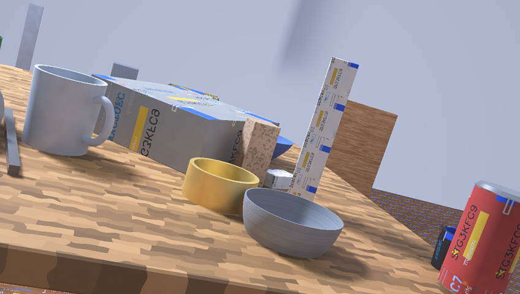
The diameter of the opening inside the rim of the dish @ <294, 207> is 11 cm.
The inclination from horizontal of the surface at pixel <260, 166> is 90 degrees.
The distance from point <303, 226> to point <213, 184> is 12 cm.
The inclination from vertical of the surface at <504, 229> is 0 degrees.
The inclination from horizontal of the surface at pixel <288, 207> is 76 degrees.
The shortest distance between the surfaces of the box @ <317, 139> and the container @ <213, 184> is 7 cm.
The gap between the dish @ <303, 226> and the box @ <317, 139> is 8 cm.
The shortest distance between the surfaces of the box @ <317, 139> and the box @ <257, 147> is 4 cm.
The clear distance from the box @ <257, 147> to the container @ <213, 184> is 6 cm.
